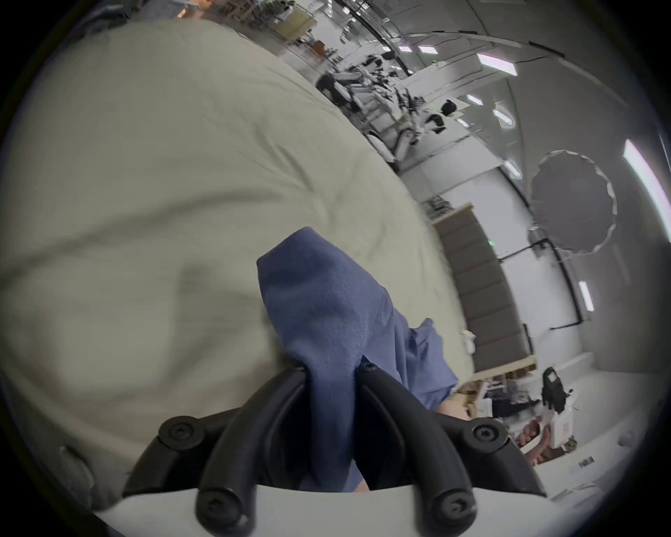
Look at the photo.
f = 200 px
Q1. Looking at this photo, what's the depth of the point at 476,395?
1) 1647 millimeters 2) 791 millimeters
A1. 1

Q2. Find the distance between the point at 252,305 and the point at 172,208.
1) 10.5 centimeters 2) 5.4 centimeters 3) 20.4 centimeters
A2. 1

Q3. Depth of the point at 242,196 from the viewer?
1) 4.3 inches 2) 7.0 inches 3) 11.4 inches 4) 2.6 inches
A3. 2

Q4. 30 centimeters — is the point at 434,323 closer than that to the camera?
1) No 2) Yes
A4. 1

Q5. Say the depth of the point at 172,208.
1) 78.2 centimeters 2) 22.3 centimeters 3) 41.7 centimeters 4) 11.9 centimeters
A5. 4

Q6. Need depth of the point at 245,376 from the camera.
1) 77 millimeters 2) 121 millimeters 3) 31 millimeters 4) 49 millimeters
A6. 2

